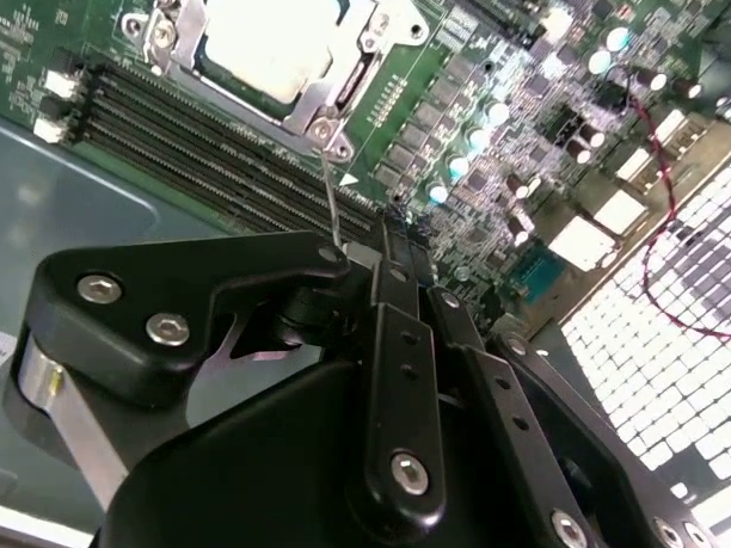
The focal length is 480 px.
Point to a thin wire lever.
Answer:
(331,192)

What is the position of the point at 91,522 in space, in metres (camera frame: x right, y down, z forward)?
(-0.058, 0.053, 0.099)

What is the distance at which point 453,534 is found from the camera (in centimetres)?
6.5

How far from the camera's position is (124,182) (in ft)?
0.693

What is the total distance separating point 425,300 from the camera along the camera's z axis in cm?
12.1

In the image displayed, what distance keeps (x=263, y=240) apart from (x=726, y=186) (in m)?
0.164

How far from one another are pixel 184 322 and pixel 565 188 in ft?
0.617

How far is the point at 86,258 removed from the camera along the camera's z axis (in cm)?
7.5

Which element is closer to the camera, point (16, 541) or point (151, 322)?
point (151, 322)

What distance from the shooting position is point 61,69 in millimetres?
174

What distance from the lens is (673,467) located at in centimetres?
13.8

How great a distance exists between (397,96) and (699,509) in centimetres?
16.9

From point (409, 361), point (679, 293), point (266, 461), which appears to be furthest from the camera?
point (679, 293)

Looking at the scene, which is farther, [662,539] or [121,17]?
[121,17]

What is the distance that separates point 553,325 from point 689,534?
136 millimetres

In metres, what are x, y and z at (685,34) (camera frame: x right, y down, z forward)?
(0.122, -0.092, 0.181)

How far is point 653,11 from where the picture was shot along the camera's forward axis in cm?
17.7

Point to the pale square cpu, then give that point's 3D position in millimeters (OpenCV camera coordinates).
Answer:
[272, 36], at (-35, -89, 175)

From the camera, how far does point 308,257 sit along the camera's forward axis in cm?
10.6
